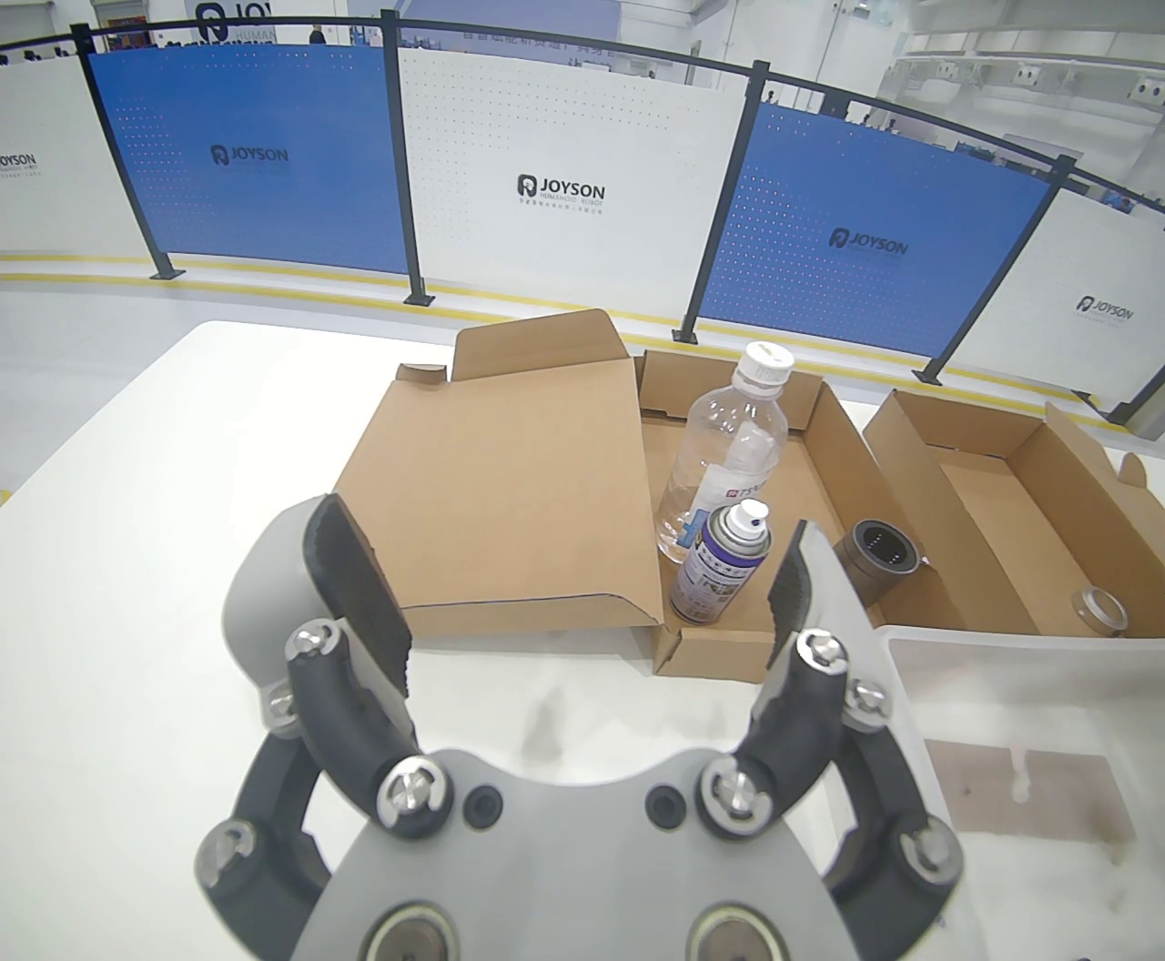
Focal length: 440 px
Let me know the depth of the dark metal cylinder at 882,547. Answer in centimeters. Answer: Depth: 32.4 cm.
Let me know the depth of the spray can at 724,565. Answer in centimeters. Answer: Depth: 27.5 cm.
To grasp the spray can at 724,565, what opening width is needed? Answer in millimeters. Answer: Close to 41 mm.
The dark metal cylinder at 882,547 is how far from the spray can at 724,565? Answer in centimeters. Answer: I'd say 14.8 cm.
